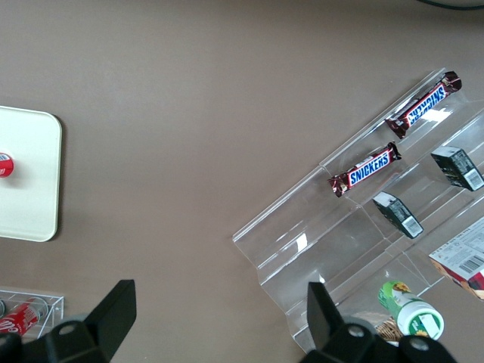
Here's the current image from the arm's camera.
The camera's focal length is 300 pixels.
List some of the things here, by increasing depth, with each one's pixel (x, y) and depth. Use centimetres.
- small black box: [389, 206], 46.1 cm
- chocolate bar: [380, 159], 52.6 cm
- clear plastic display rack: [309, 234], 59.9 cm

